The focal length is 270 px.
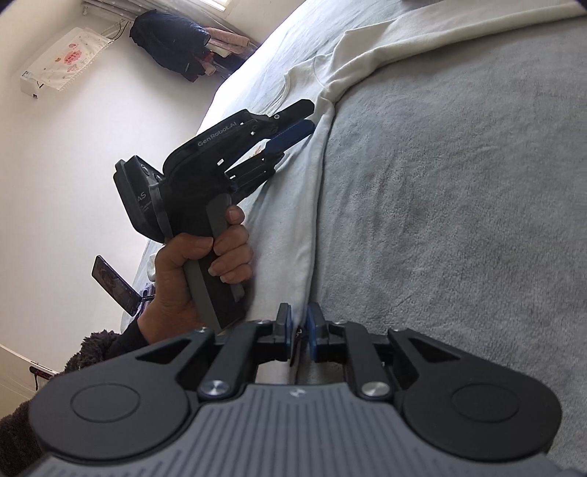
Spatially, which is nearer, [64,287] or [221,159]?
[221,159]

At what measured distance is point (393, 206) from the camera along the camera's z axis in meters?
0.143

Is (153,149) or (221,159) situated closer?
(221,159)

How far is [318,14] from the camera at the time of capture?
559mm

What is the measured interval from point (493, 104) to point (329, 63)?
0.269 metres

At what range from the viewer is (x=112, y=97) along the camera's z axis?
5.743 feet

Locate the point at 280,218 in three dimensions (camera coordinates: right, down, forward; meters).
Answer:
(-0.013, -0.021, 0.235)

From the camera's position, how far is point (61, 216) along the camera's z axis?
141.0 centimetres

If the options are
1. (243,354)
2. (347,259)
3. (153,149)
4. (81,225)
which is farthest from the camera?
(153,149)

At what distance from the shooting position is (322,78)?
29.0 cm

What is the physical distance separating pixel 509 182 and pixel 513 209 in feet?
0.044

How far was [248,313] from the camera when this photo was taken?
22.2cm

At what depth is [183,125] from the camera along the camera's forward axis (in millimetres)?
2193

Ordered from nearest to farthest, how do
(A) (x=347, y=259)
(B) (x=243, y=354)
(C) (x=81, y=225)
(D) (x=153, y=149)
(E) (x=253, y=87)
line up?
(B) (x=243, y=354) → (A) (x=347, y=259) → (E) (x=253, y=87) → (C) (x=81, y=225) → (D) (x=153, y=149)

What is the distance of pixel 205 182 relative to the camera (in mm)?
209

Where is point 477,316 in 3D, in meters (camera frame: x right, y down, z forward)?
(0.070, 0.028, 0.086)

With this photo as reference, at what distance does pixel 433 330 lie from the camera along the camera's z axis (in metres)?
0.099

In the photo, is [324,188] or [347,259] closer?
[347,259]

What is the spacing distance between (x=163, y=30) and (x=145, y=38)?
0.785 ft

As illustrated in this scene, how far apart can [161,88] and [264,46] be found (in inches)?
60.14

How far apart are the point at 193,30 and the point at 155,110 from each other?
0.832m

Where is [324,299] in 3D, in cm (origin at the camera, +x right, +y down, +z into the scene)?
(1.7, 3.3, 15.9)

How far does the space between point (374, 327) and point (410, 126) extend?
0.403 ft
